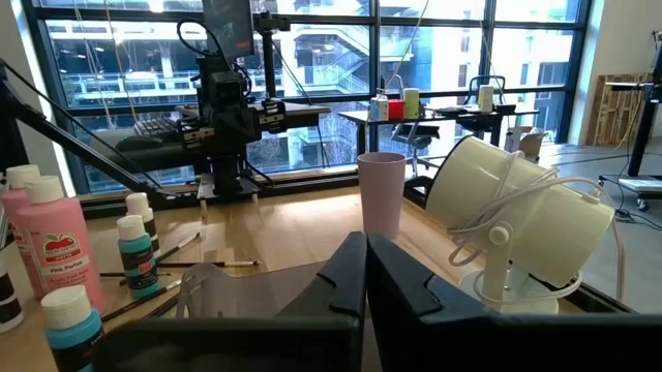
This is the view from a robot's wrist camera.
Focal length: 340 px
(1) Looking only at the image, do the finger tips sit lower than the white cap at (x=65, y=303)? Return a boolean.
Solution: False.
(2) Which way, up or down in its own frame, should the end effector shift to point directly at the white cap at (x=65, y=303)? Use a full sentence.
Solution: For pointing at the white cap at (x=65, y=303), the required vertical shift in the gripper's frame is down.
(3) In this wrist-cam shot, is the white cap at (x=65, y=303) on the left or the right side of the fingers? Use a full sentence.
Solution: The side of the gripper that the white cap at (x=65, y=303) is on is the left.
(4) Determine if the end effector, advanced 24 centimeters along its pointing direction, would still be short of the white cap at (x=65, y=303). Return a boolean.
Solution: False
